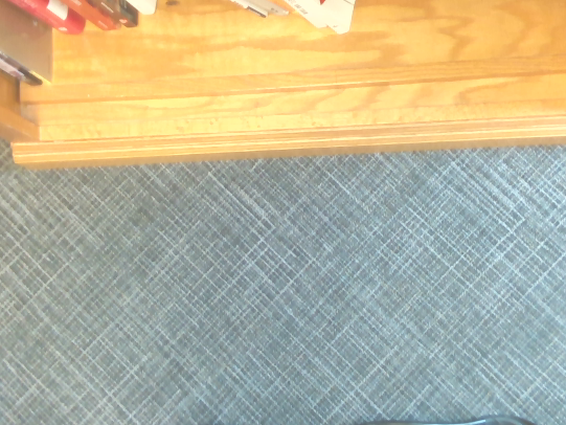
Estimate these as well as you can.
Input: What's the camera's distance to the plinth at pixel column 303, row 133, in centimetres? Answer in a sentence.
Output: The range from the camera to the plinth at pixel column 303, row 133 is 86 centimetres.
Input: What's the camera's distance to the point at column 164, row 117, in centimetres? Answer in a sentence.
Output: The range from the camera to the point at column 164, row 117 is 87 centimetres.
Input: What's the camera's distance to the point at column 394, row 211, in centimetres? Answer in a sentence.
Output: The range from the camera to the point at column 394, row 211 is 103 centimetres.
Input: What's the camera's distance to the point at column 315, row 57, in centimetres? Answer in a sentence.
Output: The range from the camera to the point at column 315, row 57 is 85 centimetres.
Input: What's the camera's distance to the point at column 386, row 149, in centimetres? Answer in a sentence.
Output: The range from the camera to the point at column 386, row 149 is 91 centimetres.
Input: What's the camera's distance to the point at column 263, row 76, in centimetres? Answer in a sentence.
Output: The range from the camera to the point at column 263, row 76 is 86 centimetres.
